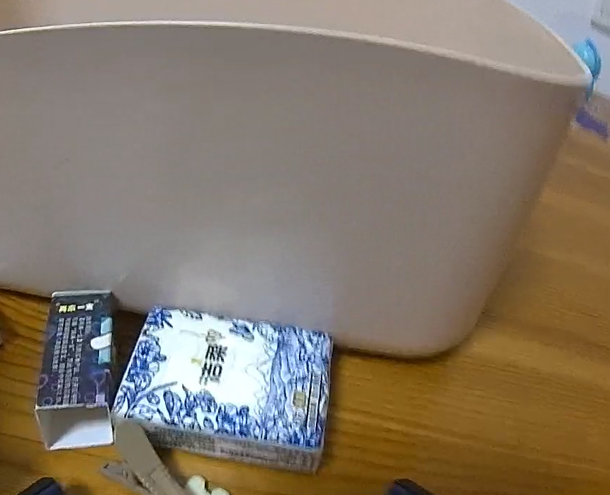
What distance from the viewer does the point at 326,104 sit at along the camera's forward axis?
0.124m

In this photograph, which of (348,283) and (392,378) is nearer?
(348,283)

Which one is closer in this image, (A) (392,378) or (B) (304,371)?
(B) (304,371)

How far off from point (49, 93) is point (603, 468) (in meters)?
0.225

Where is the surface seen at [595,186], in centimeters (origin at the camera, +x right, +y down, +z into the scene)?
(22.1, -5.7, 36.1)

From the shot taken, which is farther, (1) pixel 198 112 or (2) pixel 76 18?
(2) pixel 76 18

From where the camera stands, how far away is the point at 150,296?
0.178m

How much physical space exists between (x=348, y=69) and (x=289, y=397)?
0.093 meters

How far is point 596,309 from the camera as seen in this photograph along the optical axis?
0.243 metres

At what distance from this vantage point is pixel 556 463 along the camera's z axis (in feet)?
0.552

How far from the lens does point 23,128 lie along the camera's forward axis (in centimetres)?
13.6

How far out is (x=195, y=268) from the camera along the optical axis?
166 mm

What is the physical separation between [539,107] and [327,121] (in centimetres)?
5.3

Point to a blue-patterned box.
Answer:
(227,389)

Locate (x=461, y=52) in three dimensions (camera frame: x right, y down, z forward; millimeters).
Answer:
(90, -113, 279)

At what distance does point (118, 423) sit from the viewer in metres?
0.142

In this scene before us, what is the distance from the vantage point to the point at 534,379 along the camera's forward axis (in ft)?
0.656
